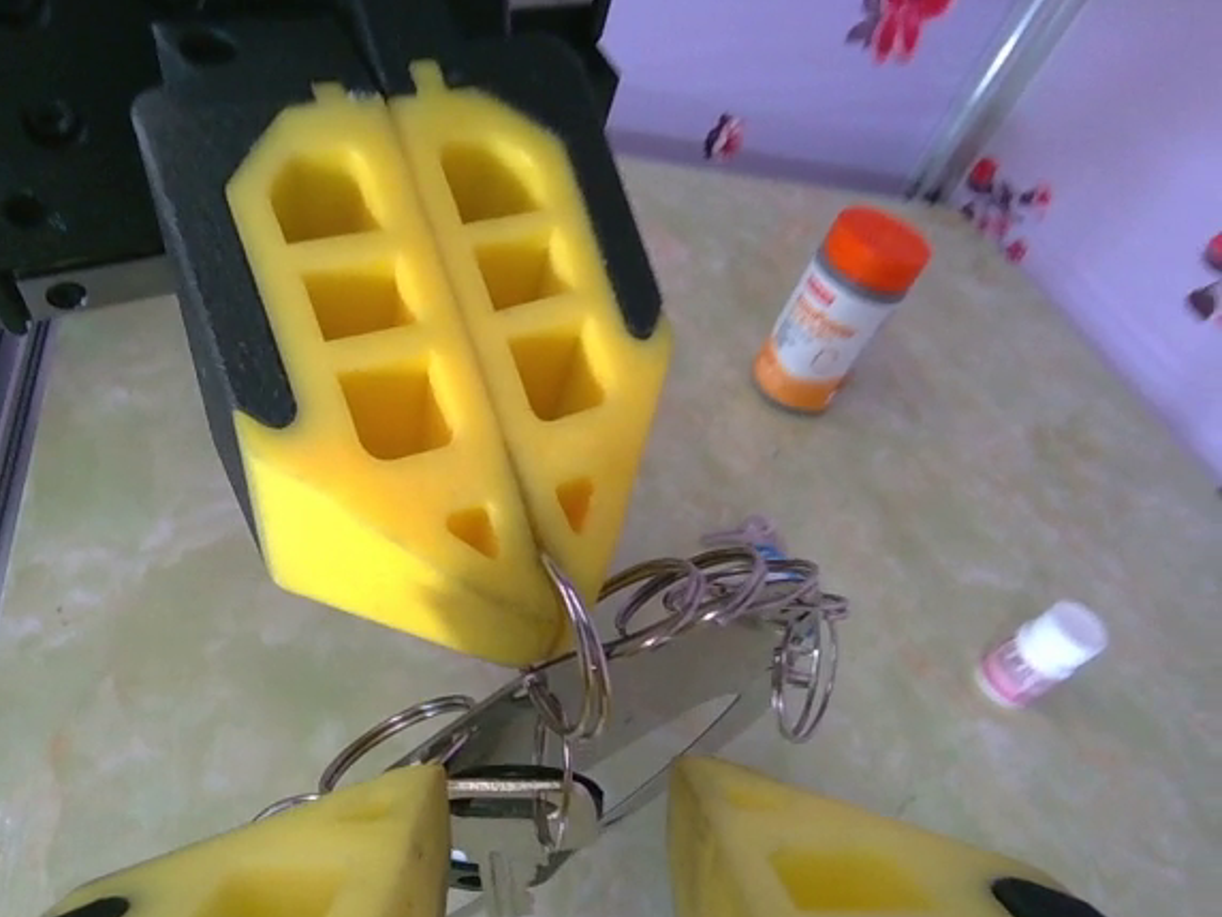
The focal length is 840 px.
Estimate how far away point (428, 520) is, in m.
0.09
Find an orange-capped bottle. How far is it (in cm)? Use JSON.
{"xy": [872, 255], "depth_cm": 41.0}
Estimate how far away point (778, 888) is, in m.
0.06
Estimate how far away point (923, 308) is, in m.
0.62
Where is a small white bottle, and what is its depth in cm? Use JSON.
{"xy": [1067, 635], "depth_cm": 35.1}
